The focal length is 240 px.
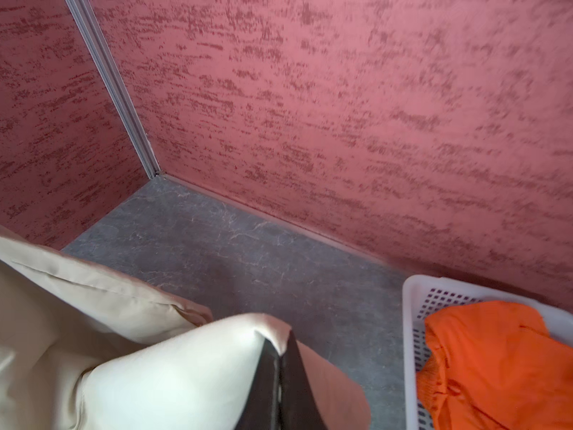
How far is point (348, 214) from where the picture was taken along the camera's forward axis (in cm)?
56.2

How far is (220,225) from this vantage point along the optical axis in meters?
0.658

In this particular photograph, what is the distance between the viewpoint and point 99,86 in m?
0.615

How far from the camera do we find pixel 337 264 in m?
0.579

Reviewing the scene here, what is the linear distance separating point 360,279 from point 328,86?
15.01 inches

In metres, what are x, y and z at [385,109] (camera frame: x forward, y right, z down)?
(0.383, 0.154, -0.155)

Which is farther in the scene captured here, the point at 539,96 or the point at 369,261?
the point at 369,261

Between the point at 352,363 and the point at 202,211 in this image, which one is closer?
the point at 352,363

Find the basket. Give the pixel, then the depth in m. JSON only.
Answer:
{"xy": [410, 353], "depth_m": 0.361}

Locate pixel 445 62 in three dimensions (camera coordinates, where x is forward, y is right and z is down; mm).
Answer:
(315, 204, -184)

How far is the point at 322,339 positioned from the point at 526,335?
310mm

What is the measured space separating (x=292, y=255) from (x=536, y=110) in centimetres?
46.3

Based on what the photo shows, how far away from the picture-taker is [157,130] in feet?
2.306

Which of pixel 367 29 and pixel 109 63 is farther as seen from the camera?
pixel 109 63

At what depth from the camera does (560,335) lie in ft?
1.296

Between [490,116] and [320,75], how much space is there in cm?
24.3

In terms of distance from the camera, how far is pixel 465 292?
0.426m

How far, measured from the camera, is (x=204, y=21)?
0.421m
